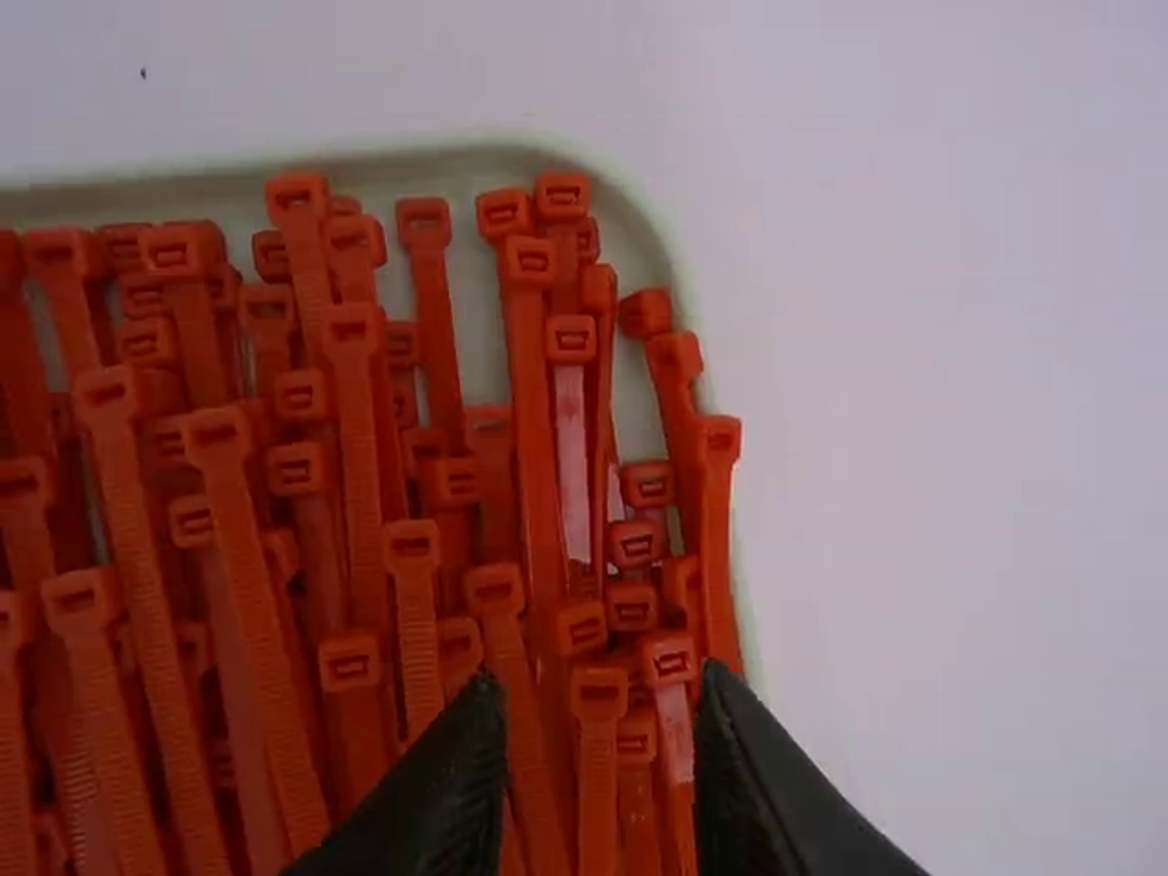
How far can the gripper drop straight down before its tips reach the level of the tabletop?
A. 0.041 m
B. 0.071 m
A
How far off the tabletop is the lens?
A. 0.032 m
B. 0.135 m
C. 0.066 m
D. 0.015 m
B
